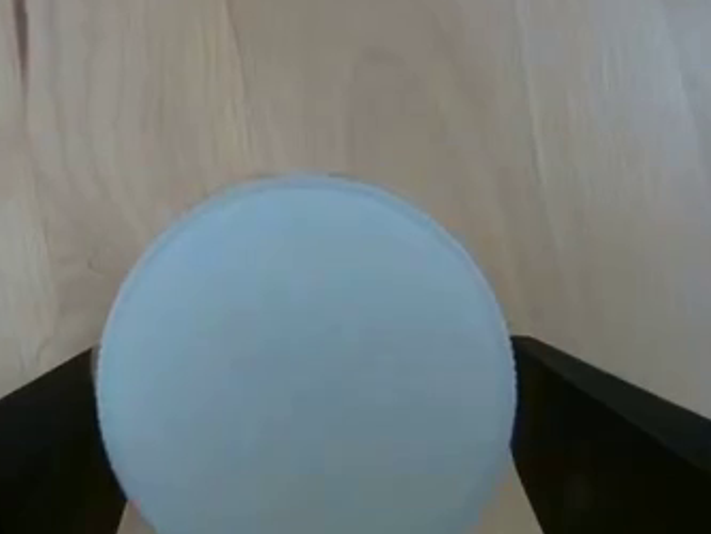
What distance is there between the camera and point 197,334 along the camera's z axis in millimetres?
78

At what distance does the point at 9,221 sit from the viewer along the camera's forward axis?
0.135m

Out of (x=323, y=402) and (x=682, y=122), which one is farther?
(x=682, y=122)

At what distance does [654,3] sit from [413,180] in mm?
72

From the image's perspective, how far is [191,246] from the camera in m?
0.078

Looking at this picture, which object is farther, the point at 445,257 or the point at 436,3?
the point at 436,3

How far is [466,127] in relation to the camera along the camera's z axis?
15.7 cm

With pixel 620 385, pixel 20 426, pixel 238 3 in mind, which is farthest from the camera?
pixel 238 3

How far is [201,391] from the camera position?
77mm

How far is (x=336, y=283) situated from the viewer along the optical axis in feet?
0.265

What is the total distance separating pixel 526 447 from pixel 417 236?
1.46 inches

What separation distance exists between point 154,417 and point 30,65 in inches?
3.87

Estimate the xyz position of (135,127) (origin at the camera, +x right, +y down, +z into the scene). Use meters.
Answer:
(-0.047, -0.030, 0.142)

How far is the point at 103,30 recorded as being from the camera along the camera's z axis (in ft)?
0.467

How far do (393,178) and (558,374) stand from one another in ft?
0.231

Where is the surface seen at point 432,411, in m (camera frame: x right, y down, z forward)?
(0.009, 0.017, 0.083)

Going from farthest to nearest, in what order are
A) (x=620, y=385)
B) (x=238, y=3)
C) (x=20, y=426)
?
(x=238, y=3) → (x=620, y=385) → (x=20, y=426)

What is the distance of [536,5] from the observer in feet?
0.534

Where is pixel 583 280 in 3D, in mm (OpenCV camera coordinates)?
(49, 3, 160)

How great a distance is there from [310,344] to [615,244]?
10.4 centimetres

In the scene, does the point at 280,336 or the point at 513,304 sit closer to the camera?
the point at 280,336

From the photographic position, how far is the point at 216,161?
0.145m
